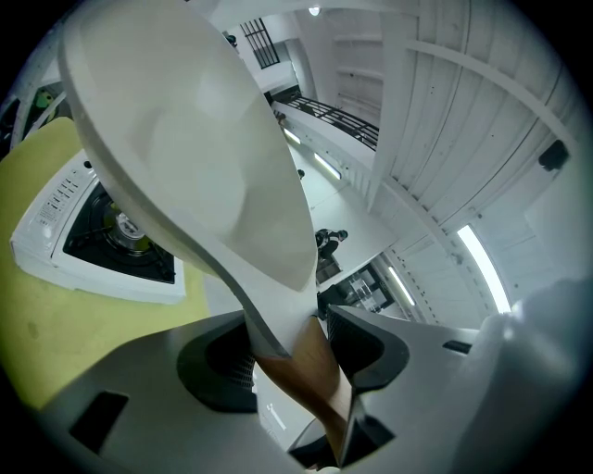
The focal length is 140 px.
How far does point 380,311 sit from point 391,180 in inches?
176.47

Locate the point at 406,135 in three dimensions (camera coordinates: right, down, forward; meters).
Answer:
(1.493, -1.409, 1.347)

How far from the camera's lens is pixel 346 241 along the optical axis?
3.261 m

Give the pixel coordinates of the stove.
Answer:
(101, 231)

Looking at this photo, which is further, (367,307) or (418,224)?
(367,307)

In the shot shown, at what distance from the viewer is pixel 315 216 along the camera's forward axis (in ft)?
11.961

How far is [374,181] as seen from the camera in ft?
7.578

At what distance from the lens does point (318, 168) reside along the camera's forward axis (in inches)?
160.00

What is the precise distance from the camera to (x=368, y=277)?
486.8cm

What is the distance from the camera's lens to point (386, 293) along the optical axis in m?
4.472

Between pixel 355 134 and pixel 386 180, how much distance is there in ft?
5.989

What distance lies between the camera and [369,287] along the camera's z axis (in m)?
4.757

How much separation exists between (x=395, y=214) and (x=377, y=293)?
3382 mm

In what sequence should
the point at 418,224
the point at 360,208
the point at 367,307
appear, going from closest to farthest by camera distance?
the point at 418,224
the point at 360,208
the point at 367,307

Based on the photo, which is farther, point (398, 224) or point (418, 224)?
point (398, 224)

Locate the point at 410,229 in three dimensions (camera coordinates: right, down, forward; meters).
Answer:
(2.289, -0.207, 2.367)

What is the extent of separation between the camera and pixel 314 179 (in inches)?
157.23

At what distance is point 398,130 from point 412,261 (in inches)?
110.50
